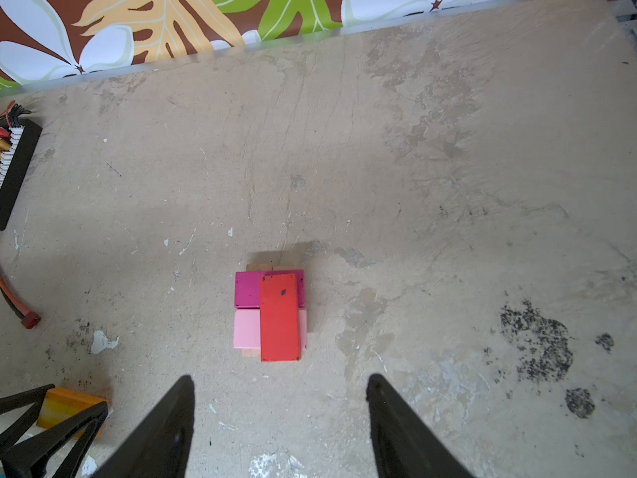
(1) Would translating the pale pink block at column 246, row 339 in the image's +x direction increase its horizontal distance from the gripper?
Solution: no
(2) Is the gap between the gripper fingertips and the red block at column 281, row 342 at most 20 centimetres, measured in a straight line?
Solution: yes
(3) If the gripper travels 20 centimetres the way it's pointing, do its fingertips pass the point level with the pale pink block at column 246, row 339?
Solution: yes
